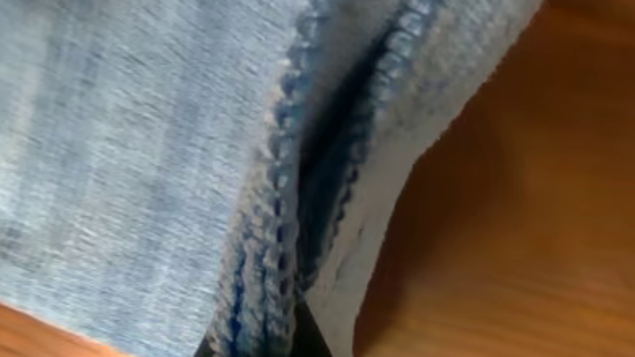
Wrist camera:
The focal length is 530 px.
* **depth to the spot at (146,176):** 18.2 cm
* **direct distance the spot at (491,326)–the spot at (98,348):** 13.8 cm
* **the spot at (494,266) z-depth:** 16.6 cm
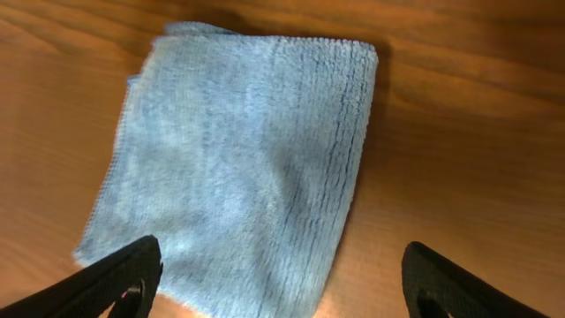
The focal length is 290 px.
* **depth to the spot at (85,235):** 19.3 cm
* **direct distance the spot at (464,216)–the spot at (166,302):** 18.3 cm
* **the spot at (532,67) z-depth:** 13.9 cm
